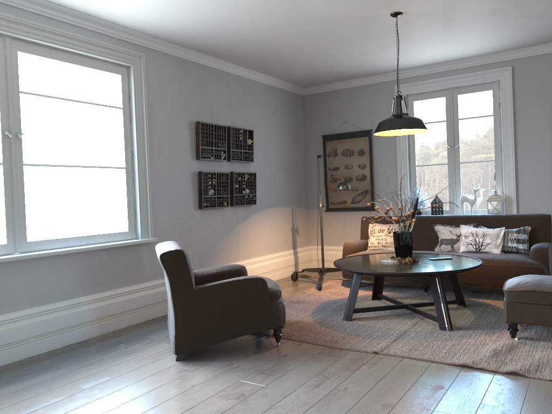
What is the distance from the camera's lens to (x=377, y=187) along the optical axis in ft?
22.0

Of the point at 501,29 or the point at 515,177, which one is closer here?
the point at 501,29

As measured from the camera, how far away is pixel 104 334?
163 inches

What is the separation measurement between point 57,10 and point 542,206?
5424 millimetres

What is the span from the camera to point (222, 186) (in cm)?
553

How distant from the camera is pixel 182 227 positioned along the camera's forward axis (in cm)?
504

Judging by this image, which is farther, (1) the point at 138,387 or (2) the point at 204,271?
(2) the point at 204,271

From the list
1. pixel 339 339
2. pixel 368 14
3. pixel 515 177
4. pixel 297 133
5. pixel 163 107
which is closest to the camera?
pixel 339 339

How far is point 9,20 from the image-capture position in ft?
11.7

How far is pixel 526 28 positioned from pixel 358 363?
12.8 ft

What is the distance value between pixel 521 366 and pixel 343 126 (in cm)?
459

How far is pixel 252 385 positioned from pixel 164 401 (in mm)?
518

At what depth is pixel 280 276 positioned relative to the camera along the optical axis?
652 centimetres

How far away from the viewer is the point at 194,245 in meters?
5.20

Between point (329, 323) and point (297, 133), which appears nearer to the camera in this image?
point (329, 323)

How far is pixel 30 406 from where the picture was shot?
270 centimetres

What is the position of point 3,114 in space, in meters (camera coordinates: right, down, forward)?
(-2.03, -0.67, 3.56)

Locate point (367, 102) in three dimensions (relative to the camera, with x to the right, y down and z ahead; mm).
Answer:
(1293, -1424, 6726)

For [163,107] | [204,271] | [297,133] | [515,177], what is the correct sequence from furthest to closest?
[297,133]
[515,177]
[163,107]
[204,271]

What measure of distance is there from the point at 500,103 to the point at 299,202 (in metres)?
2.96

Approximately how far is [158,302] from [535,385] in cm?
329

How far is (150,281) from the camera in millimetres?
4647

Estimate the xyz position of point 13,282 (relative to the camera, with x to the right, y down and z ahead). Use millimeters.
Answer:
(-1951, 583, 3556)
